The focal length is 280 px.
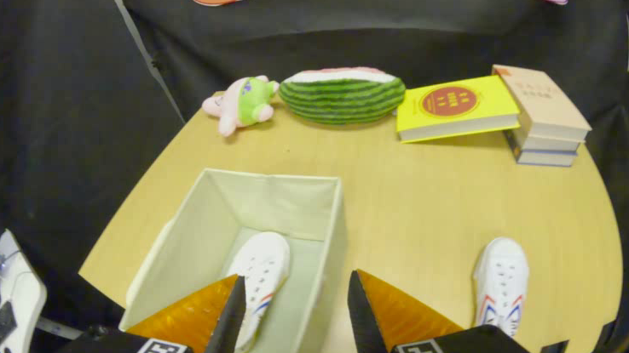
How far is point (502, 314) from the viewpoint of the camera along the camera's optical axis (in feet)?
0.804

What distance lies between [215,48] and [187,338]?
2.960ft

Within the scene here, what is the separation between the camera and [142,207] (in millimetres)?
545

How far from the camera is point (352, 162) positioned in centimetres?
56.0

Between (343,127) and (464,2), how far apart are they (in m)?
0.528

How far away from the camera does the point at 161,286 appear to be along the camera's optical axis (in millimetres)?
260

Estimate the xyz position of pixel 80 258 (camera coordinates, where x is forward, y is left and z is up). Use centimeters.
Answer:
(79.4, 98.8, -42.0)

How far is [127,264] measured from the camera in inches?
16.78

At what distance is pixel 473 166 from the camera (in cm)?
49.8

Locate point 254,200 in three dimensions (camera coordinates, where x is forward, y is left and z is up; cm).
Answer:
(37.2, 8.2, -3.8)

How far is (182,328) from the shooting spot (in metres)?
0.085

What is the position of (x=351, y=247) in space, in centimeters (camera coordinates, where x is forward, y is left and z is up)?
(41.7, -5.9, -12.9)

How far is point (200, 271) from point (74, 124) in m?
0.830

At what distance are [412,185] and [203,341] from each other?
471 millimetres

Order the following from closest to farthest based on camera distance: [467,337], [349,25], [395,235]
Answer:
1. [467,337]
2. [395,235]
3. [349,25]

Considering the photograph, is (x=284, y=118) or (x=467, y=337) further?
(x=284, y=118)

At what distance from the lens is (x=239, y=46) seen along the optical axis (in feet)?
2.408

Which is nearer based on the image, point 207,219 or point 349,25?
point 207,219

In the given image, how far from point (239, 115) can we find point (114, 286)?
0.532m

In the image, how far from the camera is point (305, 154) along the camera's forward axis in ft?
1.982

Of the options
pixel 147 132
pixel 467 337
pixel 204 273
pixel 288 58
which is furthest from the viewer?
pixel 147 132

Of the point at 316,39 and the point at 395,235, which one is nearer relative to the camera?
the point at 395,235

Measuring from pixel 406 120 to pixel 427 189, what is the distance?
190mm
